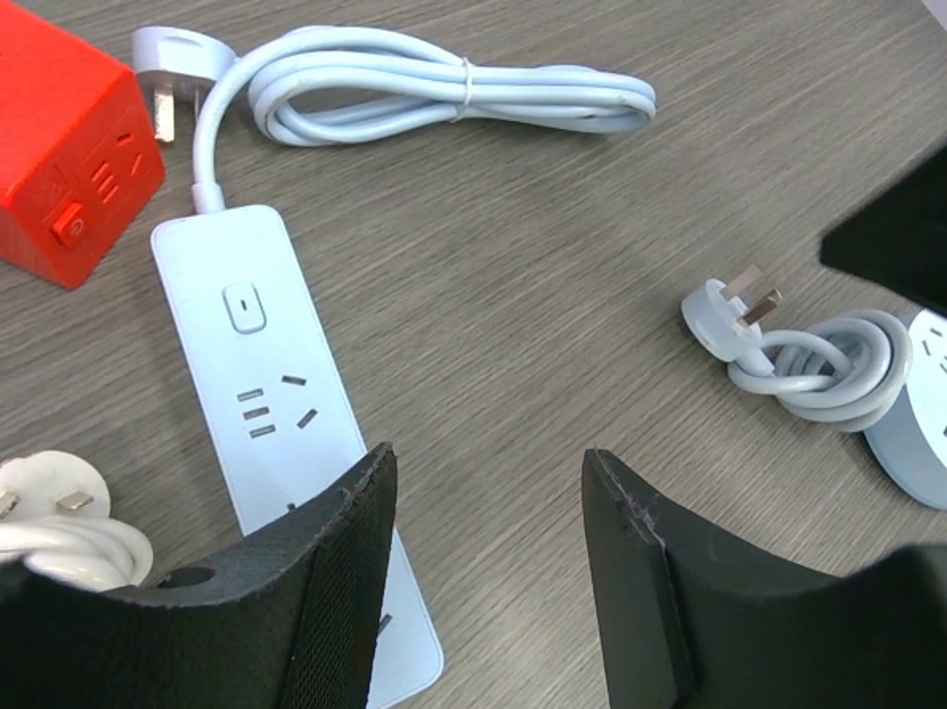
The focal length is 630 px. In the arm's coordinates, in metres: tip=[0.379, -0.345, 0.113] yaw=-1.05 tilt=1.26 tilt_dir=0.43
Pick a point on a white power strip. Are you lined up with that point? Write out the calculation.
White power strip: at (286, 434)
Spot straight below the gripper: (426, 523)
Offset right in the image: about -0.052 m
Offset up in the image: about 0.023 m
Image right, in the arm's axes = (cos(yaw), sin(yaw)) = (cos(-1.05), sin(-1.05)) = (0.498, -0.867)
Image up, in the arm's axes = (-sin(yaw), cos(yaw)) = (0.867, 0.498)
Move = offset right * image right + offset up * image up = -0.052 * (0.498, -0.867) + 0.023 * (0.867, 0.498) = (-0.006, 0.057) m
Target = tip + move = (0.379, -0.345) + (-0.006, 0.057) = (0.373, -0.288) m
Length of the move = sqrt((-0.006)^2 + 0.057^2) = 0.057 m
Lined up (within 0.02 m)? 0.057 >= 0.02, so no
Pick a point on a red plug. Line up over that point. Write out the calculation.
Red plug: at (80, 163)
Spot straight below the gripper: (426, 523)
Offset right in the image: about -0.121 m
Offset up in the image: about 0.098 m
Image right, in the arm's axes = (cos(yaw), sin(yaw)) = (cos(-1.05), sin(-1.05)) = (0.498, -0.867)
Image up, in the arm's axes = (-sin(yaw), cos(yaw)) = (0.867, 0.498)
Move = offset right * image right + offset up * image up = -0.121 * (0.498, -0.867) + 0.098 * (0.867, 0.498) = (0.025, 0.154) m
Target = tip + move = (0.379, -0.345) + (0.025, 0.154) = (0.404, -0.191) m
Length of the move = sqrt(0.025^2 + 0.154^2) = 0.156 m
Already lined up (within 0.02 m)? 0.156 >= 0.02, so no
